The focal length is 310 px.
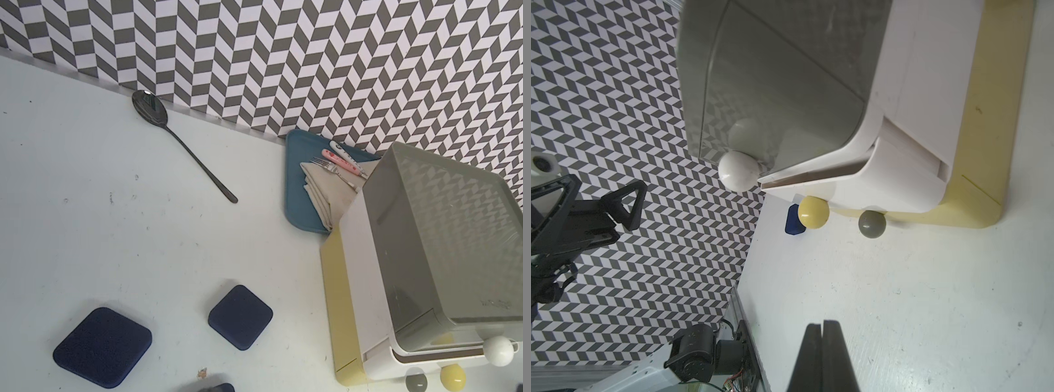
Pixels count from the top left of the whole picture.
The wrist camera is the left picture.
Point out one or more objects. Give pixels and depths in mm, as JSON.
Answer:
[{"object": "dark blue tray", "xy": [299, 208], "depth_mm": 504}]

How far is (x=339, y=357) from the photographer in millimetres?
367

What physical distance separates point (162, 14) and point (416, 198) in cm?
41.3

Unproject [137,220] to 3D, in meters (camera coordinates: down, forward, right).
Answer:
(0.032, 0.441, -0.143)

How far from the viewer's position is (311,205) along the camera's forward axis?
51.6 centimetres

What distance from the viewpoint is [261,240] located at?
466 mm

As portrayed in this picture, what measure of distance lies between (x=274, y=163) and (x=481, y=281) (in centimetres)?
38.4

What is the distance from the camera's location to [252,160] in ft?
1.813

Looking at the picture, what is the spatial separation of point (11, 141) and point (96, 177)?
89 mm

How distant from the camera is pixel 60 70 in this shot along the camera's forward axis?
22.27 inches

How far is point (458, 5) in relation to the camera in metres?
0.419

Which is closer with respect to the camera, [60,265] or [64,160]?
[60,265]

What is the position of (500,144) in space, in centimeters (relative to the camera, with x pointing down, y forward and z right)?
(-11.5, 58.1, 53.2)

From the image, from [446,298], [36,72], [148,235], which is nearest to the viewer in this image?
[446,298]

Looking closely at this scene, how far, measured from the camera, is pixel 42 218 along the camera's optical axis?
0.420 metres

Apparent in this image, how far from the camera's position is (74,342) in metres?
0.342

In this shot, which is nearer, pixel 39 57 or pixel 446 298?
pixel 446 298

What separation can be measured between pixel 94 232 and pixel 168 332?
0.139 meters
